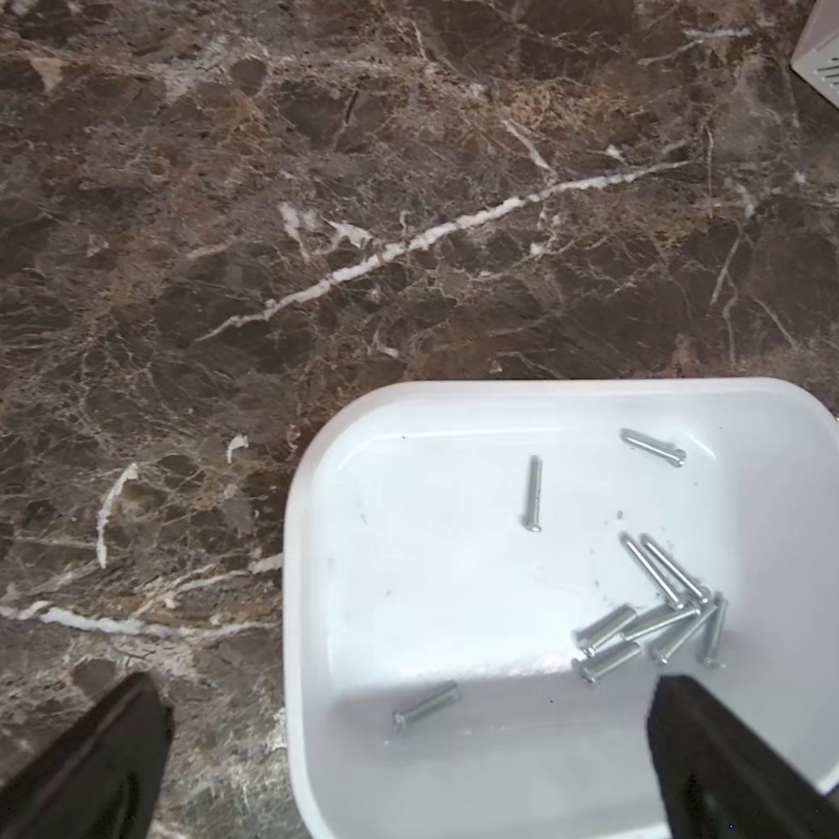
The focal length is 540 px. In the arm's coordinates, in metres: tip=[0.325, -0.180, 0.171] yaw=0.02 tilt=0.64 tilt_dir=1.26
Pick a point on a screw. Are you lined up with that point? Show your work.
Screw: pixel (633, 439)
Spot straight below the gripper: (329, 563)
Error right in the picture: about 0.155 m
Error up in the picture: about 0.053 m
Picture right, in the arm's axes = (cos(yaw), sin(yaw)) = (cos(0.02), sin(0.02)) = (1.000, 0.020)
Picture up, in the arm's axes = (-sin(yaw), cos(yaw)) = (-0.020, 1.000)
Move = error right * picture right + error up * picture up = 0.155 * (1.000, 0.020) + 0.053 * (-0.020, 1.000) = (0.154, 0.056) m
Target = tip + move = (0.325, -0.180) + (0.154, 0.056) = (0.479, -0.124) m
Length of the move = sqrt(0.154^2 + 0.056^2) = 0.164 m
Lined up (within 0.02 m)? 0.164 >= 0.02, so no
